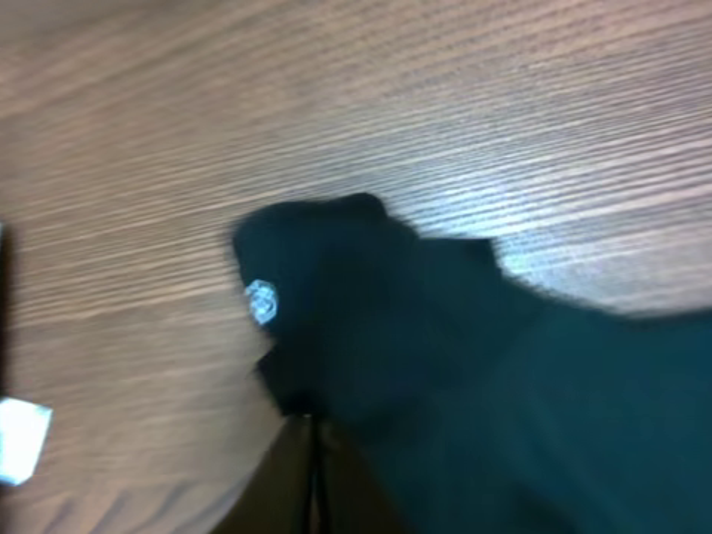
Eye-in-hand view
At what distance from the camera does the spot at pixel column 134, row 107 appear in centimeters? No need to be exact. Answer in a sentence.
The z-distance from the camera to the spot at pixel column 134, row 107 is 25 cm.
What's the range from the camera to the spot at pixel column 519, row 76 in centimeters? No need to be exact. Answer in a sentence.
Measured from the camera, the spot at pixel column 519, row 76 is 24 cm away.
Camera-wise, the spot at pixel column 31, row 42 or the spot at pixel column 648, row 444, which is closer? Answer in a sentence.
Of the spot at pixel column 31, row 42 and the spot at pixel column 648, row 444, the shallower in depth is the spot at pixel column 648, row 444.
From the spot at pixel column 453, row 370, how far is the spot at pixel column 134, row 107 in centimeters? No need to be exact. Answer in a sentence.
The Euclidean distance from the spot at pixel column 453, row 370 to the spot at pixel column 134, row 107 measures 21 cm.
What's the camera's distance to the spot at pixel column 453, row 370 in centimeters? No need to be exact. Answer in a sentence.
The distance from the camera to the spot at pixel column 453, row 370 is 23 cm.
